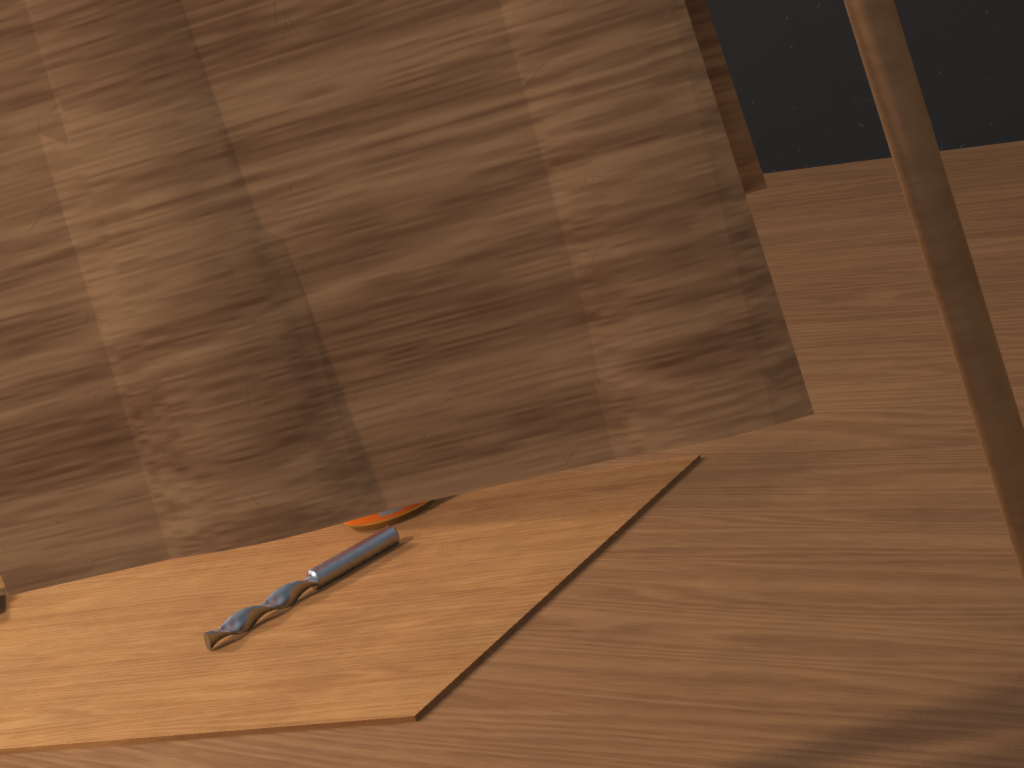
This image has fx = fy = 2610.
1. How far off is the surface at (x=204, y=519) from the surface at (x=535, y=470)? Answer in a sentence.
The Euclidean distance from the surface at (x=535, y=470) to the surface at (x=204, y=519) measures 0.112 meters.
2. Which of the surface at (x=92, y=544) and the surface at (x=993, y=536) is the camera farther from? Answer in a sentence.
For the surface at (x=92, y=544) versus the surface at (x=993, y=536), the deeper object is the surface at (x=993, y=536).
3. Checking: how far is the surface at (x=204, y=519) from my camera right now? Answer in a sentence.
The z-distance from the camera to the surface at (x=204, y=519) is 0.822 meters.
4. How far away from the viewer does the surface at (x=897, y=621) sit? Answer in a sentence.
From where the picture was taken, the surface at (x=897, y=621) is about 0.965 meters away.
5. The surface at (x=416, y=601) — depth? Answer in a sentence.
The distance between the lens and the surface at (x=416, y=601) is 1.169 meters.
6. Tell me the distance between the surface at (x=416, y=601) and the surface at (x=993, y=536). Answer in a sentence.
Going straight from the surface at (x=416, y=601) to the surface at (x=993, y=536) covers 0.280 meters.
